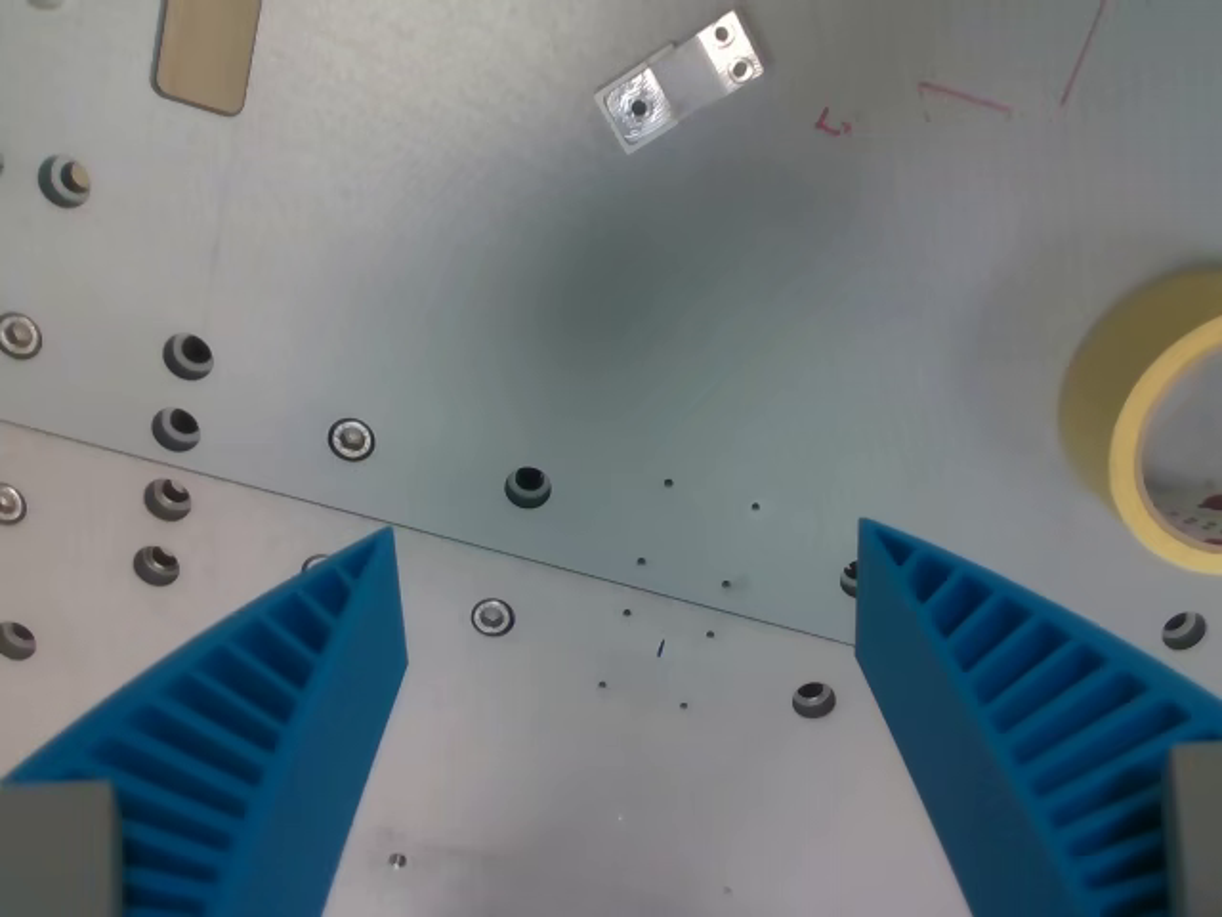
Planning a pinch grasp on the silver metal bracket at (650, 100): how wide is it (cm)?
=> 2.2 cm
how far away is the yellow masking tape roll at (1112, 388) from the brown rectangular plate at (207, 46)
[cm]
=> 32.7 cm
